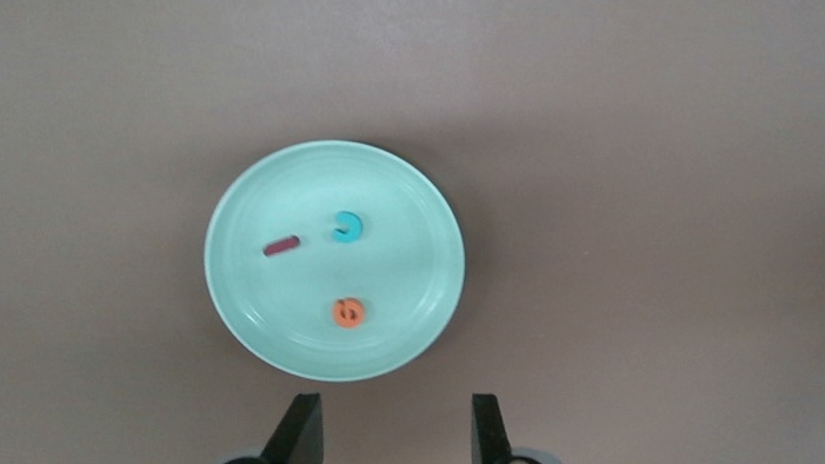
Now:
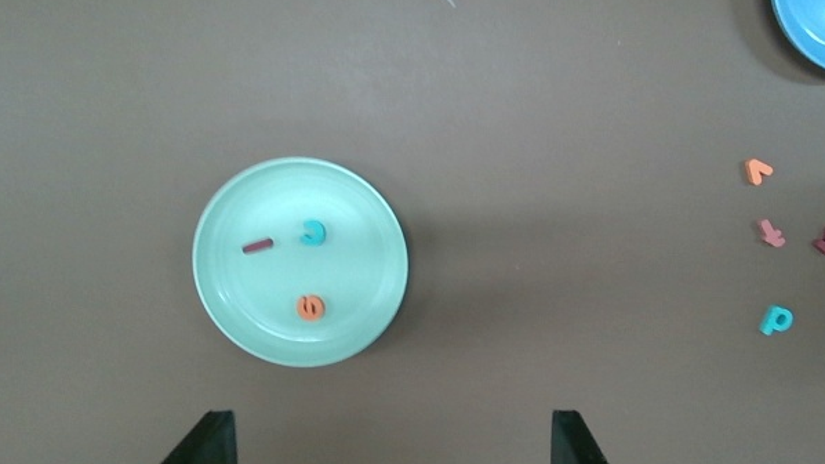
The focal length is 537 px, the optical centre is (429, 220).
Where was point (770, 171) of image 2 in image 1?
out of view
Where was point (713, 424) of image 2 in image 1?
[795, 407]
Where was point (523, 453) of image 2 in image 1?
[589, 450]
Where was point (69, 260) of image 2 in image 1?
[53, 274]
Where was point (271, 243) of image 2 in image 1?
[296, 242]
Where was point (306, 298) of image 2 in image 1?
[344, 303]
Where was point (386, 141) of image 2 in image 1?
[431, 111]
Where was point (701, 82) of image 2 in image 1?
[811, 20]
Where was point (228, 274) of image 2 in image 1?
[248, 281]
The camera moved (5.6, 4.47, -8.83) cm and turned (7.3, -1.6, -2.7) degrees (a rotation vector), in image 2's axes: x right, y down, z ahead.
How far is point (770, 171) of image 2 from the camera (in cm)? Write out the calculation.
Match in image 1: out of view, so can't triangulate
Depth by eye ≈ 52.2 cm
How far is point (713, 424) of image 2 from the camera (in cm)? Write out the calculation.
Match in image 1: (795, 407)
Lens distortion: small
Without the rotation = (795, 407) rotated by (-7.3, 1.6, 2.7) degrees = (828, 512)
Parallax in x = 828 - 713 = 115 px
Pixels from centre = 828 - 429 = 399 px
Depth = (focal length * move right - pixels from centre * move ahead) / parallax = (537 * 5.6 - 399 * (-8.83)) / 115 = (3007.2 - (-3523.17)) / 115 = 6530.37 / 115 = 56.8 cm
